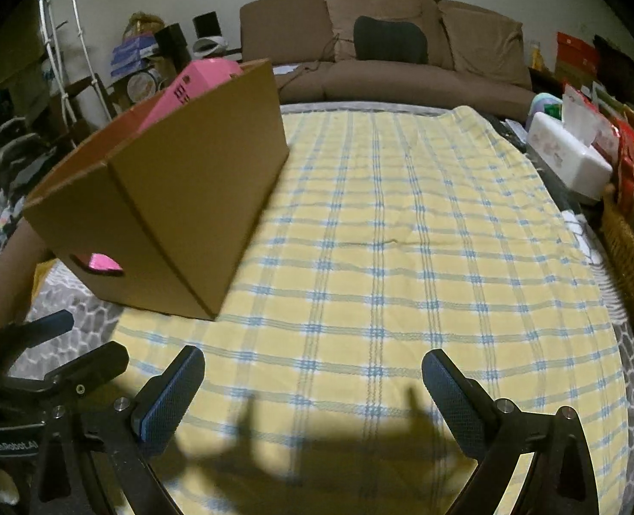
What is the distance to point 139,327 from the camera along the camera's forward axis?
20.0 cm

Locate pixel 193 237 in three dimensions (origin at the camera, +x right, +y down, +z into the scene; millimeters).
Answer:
(-83, -14, 163)

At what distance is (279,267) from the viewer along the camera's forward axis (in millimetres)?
229

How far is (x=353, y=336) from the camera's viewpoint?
0.601 feet

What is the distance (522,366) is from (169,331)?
291mm

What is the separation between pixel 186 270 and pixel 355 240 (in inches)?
5.89

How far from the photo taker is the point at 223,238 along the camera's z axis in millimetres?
202

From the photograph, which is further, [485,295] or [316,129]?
[316,129]

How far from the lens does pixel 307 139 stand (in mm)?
409

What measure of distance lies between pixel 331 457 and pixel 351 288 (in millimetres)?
129

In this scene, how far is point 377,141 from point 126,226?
366mm

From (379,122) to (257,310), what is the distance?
1.339ft

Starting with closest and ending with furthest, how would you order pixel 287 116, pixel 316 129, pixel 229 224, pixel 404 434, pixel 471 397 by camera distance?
pixel 471 397 < pixel 404 434 < pixel 229 224 < pixel 316 129 < pixel 287 116

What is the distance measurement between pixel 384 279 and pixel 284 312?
86 millimetres

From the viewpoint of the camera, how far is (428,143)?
0.373 m

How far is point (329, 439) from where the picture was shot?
0.135m

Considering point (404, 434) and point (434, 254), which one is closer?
point (404, 434)

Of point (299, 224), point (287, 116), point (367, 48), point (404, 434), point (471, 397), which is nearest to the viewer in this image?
point (471, 397)

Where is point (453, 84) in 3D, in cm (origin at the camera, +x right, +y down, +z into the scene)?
(55.9, -72.2, 80.4)

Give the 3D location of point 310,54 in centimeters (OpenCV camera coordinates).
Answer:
(-3.0, -115.9, 116.9)

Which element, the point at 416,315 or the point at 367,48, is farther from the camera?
the point at 367,48

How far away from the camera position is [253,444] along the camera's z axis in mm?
134

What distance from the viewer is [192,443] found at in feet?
0.439
